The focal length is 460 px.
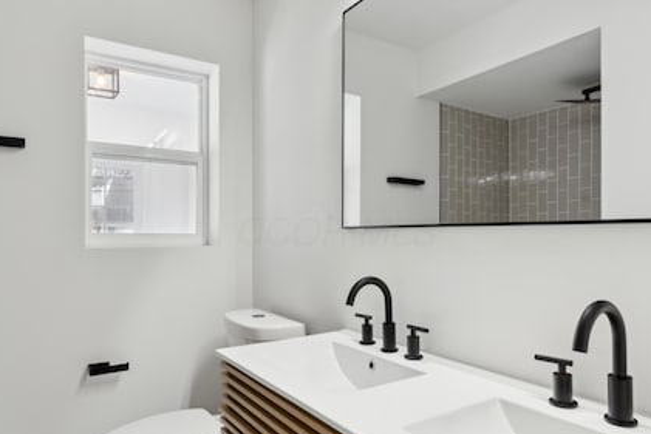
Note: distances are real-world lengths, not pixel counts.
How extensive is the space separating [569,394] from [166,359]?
177 cm

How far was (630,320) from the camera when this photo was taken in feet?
2.87

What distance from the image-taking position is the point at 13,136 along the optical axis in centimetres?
185

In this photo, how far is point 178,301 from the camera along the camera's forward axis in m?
2.17

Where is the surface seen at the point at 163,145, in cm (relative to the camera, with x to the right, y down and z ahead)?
(-81, -35, 235)

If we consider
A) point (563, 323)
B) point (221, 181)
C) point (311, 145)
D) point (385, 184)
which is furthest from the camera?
point (221, 181)

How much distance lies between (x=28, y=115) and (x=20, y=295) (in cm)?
72

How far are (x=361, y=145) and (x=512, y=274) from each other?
0.72 m

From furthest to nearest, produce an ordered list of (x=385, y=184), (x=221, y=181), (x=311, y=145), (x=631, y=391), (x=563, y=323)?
(x=221, y=181)
(x=311, y=145)
(x=385, y=184)
(x=563, y=323)
(x=631, y=391)

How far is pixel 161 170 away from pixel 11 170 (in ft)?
2.13

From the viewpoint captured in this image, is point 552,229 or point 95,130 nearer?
point 552,229

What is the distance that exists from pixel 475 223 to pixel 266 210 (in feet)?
4.11

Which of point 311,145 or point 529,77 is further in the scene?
point 311,145

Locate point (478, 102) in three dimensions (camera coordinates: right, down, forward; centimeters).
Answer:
(39, -29, 118)

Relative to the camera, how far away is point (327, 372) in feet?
4.65

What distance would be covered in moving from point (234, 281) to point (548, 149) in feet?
5.52

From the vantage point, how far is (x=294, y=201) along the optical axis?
2.01 meters

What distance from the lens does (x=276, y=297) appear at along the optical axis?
84.3 inches

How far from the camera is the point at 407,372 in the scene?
3.89 feet

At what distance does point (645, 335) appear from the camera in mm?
851

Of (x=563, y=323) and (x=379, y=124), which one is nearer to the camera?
(x=563, y=323)

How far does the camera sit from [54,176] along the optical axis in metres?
1.92

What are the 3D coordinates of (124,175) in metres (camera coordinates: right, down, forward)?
(-0.96, -0.20, 2.25)
